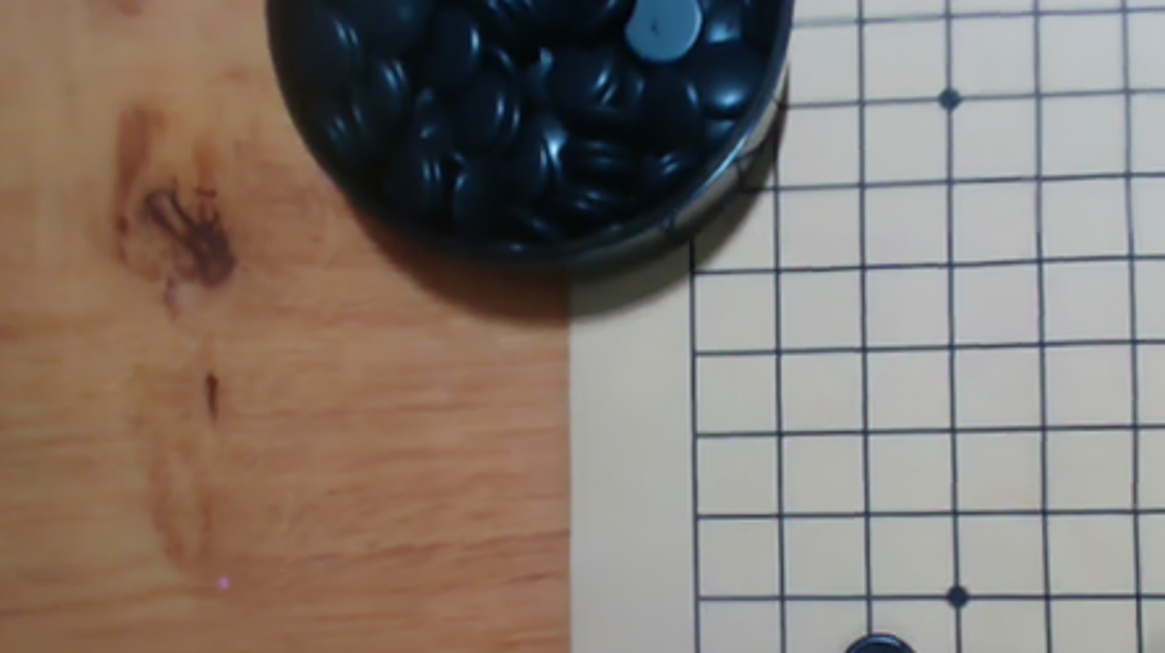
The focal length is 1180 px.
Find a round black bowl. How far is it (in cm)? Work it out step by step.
Position in the image: (534, 116)
Opposite edges: (296, 125), (771, 125)
Span in the image = 771 - 296 = 475 px
True span ≈ 11.7 cm
Distance from the camera = focal length * true span / span in the image = 1180 * 11.7 / 475 = 29.1 cm
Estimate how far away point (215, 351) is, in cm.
33.9
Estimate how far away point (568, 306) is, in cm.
33.2
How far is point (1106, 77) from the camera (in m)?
0.321
